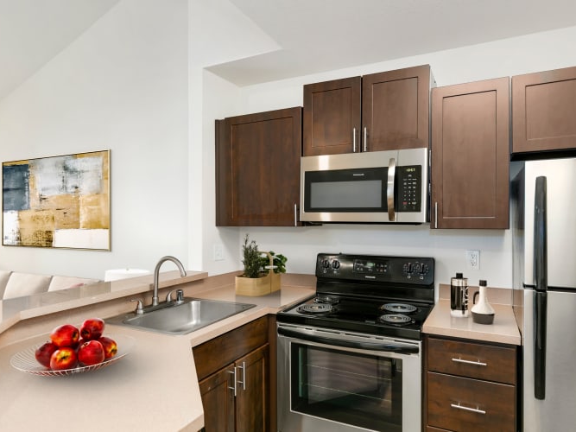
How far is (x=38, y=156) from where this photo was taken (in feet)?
13.3

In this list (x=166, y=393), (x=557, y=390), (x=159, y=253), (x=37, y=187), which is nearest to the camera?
(x=166, y=393)

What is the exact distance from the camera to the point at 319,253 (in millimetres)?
2754

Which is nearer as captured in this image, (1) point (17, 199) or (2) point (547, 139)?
(2) point (547, 139)

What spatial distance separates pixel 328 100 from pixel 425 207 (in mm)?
857

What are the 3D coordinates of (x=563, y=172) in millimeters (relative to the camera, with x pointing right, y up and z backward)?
(1134, 179, -1662)

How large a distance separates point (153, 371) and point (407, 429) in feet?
4.07

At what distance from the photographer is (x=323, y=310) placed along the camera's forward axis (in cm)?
220

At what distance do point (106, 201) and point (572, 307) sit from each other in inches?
132

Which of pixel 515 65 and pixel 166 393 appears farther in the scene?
pixel 515 65

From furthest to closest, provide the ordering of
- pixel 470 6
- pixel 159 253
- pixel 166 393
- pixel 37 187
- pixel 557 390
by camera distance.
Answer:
pixel 37 187
pixel 159 253
pixel 470 6
pixel 557 390
pixel 166 393

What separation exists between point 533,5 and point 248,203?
6.19 ft

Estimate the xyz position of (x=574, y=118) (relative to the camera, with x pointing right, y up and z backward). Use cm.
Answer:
(132, 45, -185)

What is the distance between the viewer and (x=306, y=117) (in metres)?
2.50

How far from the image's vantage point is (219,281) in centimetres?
284

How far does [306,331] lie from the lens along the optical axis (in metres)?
2.09

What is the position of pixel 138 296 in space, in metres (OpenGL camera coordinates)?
(-0.80, -0.43, -2.18)

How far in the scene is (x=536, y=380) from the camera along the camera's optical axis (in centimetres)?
168

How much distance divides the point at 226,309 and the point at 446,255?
53.1 inches

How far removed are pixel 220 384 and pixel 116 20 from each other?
321 cm

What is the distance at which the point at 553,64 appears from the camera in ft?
7.21

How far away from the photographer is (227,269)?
297cm

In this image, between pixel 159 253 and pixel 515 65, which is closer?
pixel 515 65
